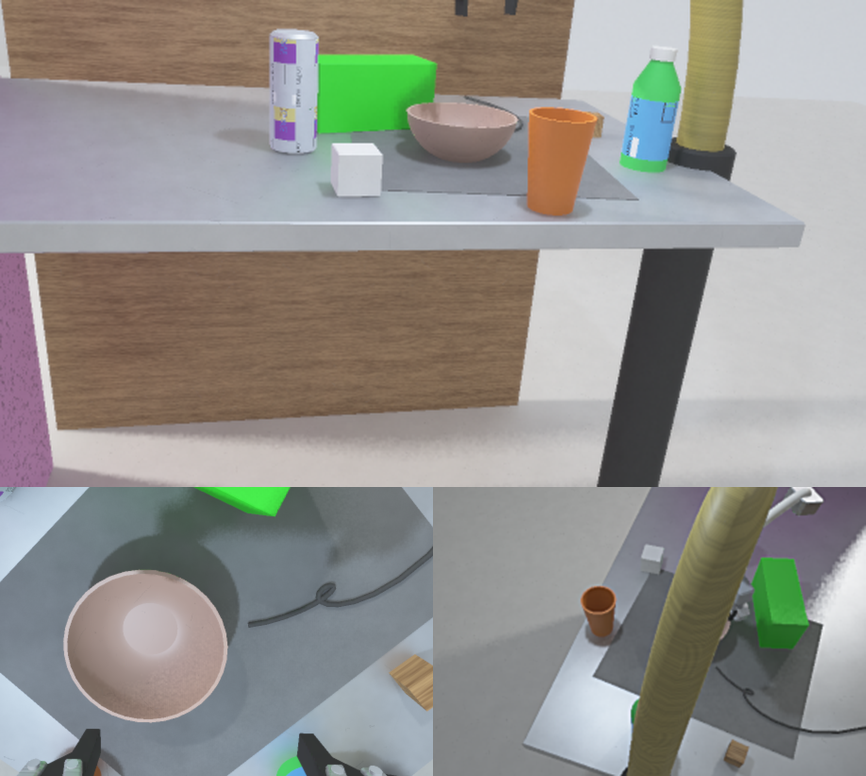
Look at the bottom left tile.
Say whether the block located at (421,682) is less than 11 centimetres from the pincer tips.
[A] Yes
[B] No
[B]
